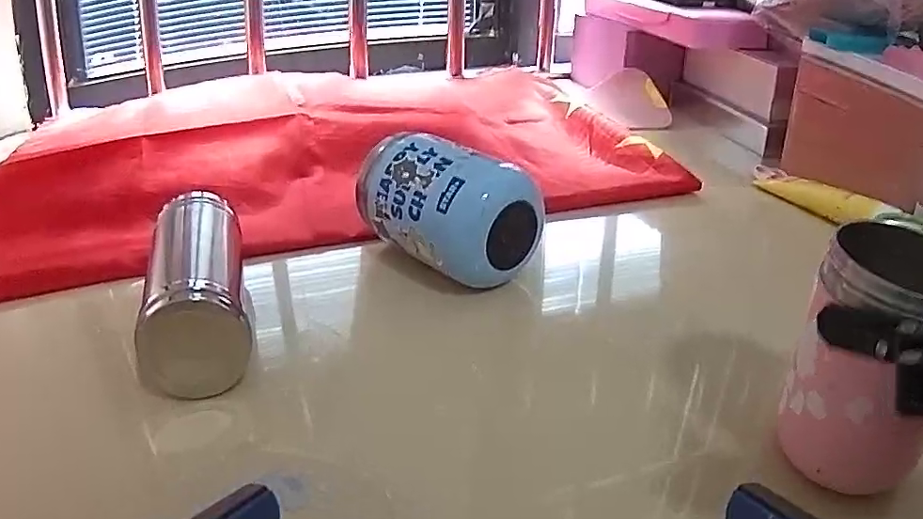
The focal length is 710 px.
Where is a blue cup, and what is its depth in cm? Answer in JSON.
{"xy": [468, 213], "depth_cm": 42.0}
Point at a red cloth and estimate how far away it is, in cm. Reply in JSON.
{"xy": [71, 205], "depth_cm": 52.3}
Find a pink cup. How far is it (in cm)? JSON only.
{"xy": [844, 434], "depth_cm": 28.7}
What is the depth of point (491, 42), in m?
0.968
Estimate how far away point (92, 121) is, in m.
0.653
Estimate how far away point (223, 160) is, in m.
0.581
